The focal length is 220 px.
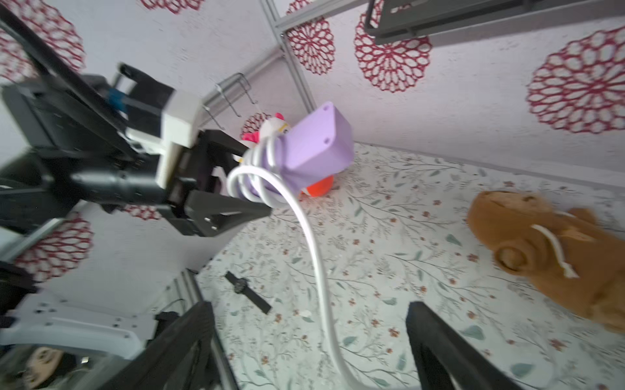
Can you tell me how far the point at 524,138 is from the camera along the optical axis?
1.548ft

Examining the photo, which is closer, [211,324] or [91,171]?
[211,324]

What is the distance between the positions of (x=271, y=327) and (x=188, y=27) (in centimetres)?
76.5

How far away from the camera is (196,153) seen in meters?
0.227

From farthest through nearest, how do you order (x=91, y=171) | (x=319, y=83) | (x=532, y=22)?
(x=319, y=83) > (x=532, y=22) > (x=91, y=171)

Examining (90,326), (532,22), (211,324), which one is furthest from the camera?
(90,326)

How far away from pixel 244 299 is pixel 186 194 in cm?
45.7

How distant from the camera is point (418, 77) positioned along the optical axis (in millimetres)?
541

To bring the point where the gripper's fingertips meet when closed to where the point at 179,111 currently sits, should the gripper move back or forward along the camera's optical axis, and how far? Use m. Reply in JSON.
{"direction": "forward", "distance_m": 0.090}

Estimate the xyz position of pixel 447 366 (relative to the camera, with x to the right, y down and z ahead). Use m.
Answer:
(0.044, 0.052, 0.069)

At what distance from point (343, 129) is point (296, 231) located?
511mm

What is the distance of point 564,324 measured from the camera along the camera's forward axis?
1.033 ft

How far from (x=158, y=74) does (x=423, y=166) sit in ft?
2.523

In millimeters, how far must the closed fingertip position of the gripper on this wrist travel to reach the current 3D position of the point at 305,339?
430

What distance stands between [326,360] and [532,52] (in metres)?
0.636

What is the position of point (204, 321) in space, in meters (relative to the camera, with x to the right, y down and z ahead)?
(-0.043, 0.050, 0.090)

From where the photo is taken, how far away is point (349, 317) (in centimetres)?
44.6

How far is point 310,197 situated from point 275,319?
358 mm

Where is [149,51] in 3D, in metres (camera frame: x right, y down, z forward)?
(-0.418, -0.338, 0.568)

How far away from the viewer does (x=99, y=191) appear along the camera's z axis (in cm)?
22.2

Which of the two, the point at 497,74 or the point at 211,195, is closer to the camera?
the point at 211,195

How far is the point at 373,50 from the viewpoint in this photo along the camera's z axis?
57.4 cm

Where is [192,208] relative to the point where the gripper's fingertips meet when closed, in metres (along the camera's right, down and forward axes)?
(-0.111, -0.035, 0.110)

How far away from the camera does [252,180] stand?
209mm

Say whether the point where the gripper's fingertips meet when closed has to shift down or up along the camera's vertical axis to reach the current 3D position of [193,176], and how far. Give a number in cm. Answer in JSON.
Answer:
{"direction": "up", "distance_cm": 6.4}

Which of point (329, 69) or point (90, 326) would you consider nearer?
point (90, 326)

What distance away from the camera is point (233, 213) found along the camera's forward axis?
0.223 m
